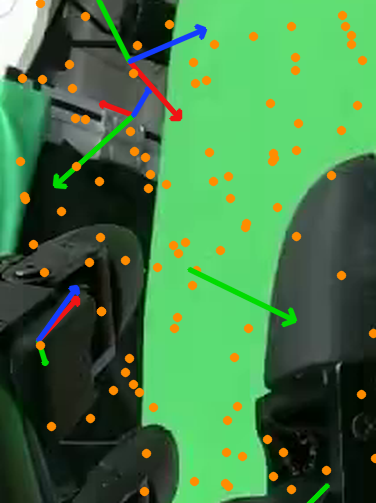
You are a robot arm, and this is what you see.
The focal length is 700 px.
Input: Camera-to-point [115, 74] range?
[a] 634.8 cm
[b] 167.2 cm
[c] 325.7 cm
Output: c
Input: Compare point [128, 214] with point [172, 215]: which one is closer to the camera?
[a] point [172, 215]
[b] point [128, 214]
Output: a
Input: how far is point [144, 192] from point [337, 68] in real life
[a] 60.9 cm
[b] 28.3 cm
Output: a
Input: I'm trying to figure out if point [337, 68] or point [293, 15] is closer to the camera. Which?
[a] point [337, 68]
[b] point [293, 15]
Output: a
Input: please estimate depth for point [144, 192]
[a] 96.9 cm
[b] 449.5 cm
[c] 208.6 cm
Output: a
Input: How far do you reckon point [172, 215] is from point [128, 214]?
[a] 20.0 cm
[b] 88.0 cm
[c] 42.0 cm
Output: c
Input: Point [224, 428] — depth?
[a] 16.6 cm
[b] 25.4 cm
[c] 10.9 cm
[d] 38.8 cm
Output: d
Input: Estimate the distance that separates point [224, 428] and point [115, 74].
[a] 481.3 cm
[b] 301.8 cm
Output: b
